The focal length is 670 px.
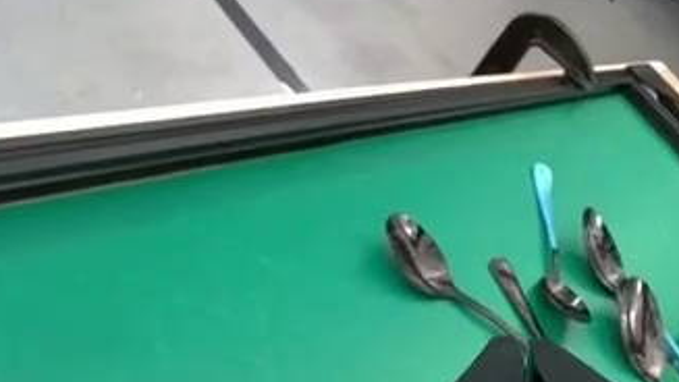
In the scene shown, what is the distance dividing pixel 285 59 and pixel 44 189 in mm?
1611

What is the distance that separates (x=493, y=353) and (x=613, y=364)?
0.34 meters

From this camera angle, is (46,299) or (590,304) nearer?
(46,299)

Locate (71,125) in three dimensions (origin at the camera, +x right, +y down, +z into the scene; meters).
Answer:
(-0.118, -0.028, 0.334)

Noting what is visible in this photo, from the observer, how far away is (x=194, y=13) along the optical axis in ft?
6.12

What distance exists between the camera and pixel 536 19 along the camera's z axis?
2.030 feet

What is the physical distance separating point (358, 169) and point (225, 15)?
62.60 inches

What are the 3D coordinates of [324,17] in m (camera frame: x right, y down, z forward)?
(-0.032, -0.522, 2.137)

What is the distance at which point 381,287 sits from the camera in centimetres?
36.1

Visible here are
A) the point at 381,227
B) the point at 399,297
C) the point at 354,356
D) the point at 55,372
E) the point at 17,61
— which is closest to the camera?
the point at 55,372

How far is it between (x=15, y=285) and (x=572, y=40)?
498 mm

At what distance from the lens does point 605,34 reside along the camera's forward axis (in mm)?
3142

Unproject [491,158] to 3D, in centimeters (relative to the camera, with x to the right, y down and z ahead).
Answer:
(11.3, -2.4, 49.3)

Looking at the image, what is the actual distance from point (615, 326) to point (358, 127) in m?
0.21

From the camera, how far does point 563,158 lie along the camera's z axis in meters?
0.54

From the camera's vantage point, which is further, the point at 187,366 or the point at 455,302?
the point at 455,302

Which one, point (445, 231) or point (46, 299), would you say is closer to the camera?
point (46, 299)

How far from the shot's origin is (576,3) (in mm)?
3233

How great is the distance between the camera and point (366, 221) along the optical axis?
1.283ft

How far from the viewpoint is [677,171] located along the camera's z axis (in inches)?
24.55

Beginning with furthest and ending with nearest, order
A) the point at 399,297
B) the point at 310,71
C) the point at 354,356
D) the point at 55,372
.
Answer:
the point at 310,71
the point at 399,297
the point at 354,356
the point at 55,372

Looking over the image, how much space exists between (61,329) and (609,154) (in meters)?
0.47

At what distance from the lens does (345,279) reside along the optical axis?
0.35m
